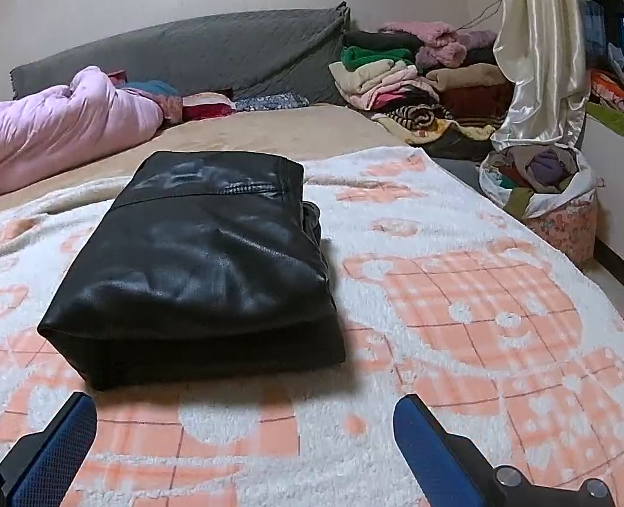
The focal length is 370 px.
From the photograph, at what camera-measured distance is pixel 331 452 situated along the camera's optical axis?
20.2cm

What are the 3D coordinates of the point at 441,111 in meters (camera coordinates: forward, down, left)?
(1.559, -0.663, -0.619)

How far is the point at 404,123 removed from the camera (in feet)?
5.063

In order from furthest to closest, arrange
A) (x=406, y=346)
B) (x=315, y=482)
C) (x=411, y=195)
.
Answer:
(x=411, y=195) → (x=406, y=346) → (x=315, y=482)

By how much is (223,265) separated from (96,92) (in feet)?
3.801

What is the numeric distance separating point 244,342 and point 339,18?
2.165m

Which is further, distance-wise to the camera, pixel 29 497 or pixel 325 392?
pixel 325 392

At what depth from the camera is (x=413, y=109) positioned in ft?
5.067

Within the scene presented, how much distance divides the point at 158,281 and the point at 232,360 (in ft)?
0.244

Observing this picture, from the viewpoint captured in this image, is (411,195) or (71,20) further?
(71,20)

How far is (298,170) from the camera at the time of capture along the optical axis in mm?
392

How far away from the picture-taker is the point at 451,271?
36.9 centimetres

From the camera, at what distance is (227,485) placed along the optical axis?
180 mm

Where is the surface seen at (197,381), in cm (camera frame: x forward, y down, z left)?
(25.0, 9.4, 8.2)

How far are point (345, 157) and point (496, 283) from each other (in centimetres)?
51.4

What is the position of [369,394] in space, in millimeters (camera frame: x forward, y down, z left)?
(241, 96, -42)

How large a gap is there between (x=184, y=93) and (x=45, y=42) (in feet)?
3.789

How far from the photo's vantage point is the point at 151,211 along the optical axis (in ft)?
0.952

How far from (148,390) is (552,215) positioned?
1.434 metres

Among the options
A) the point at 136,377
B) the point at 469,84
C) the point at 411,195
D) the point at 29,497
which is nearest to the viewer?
the point at 29,497

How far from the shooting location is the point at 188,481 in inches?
7.08

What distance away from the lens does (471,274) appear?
0.366 meters
